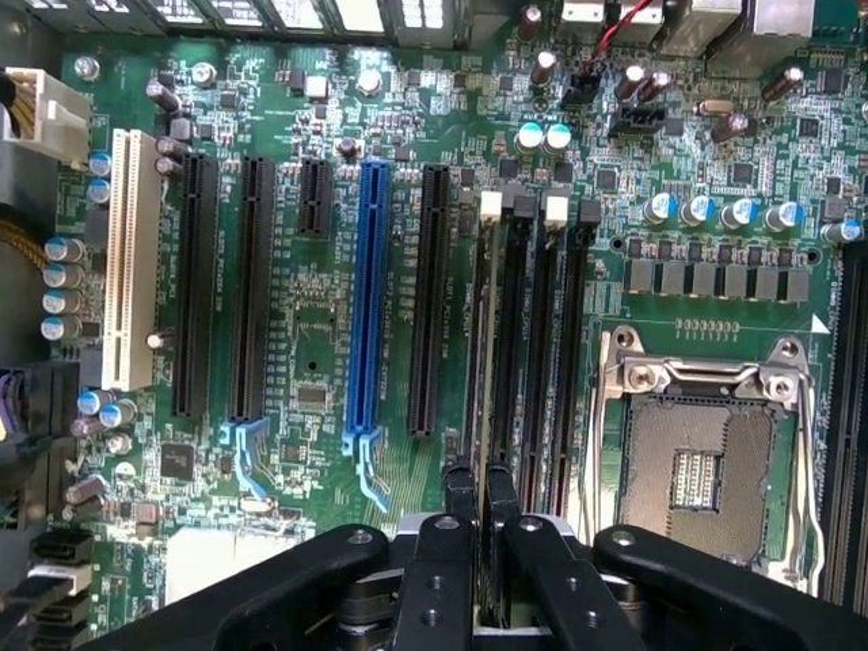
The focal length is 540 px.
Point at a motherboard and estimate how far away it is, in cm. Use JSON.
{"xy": [311, 339], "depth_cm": 18.9}
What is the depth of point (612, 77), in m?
0.181
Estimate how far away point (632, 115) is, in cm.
17.5
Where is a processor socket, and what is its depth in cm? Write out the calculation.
Location: (707, 461)
Edges: (623, 470), (762, 485)
Size in the image = √((762 − 623)² + (485 − 470)²) = 140 px
Actual size ≈ 4.8 cm
Distance = focal length × actual size ÷ size in the image = 540 × 4.8 ÷ 140 = 18.5 cm
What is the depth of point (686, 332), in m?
0.183
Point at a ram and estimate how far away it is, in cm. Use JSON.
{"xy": [484, 353], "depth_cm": 18.3}
